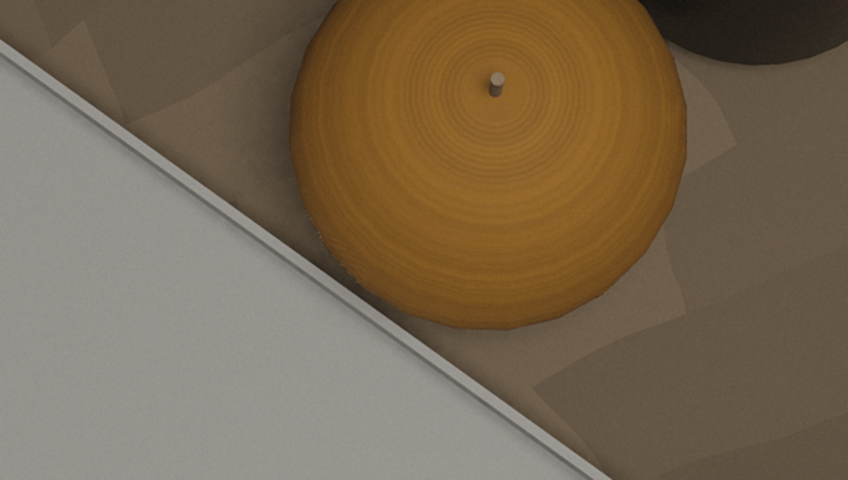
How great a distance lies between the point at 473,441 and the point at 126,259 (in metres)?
0.090

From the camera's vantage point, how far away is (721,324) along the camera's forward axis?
423 millimetres

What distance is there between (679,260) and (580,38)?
0.283ft

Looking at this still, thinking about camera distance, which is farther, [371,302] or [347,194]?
[371,302]

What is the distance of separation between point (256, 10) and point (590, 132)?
112 millimetres

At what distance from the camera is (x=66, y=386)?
41.7 centimetres

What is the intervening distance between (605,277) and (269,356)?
8.8 centimetres

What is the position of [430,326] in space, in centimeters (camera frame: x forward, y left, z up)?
(42.3, -0.2, -2.0)

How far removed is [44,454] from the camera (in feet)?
1.362

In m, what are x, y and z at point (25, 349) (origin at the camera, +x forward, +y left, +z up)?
(0.419, 0.091, -0.025)

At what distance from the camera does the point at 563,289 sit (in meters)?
0.368

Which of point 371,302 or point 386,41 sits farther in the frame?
point 371,302

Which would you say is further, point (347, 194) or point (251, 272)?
point (251, 272)

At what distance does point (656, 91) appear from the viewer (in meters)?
0.365

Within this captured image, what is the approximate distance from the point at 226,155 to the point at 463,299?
0.088 metres

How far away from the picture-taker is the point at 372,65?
0.358 m

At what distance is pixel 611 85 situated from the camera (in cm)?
35.7

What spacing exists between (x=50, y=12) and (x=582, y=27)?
141 millimetres

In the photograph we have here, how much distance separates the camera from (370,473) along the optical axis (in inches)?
16.33

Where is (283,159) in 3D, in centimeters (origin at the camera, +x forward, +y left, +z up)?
(42.8, 3.3, 1.9)

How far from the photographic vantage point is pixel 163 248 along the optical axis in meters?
0.422
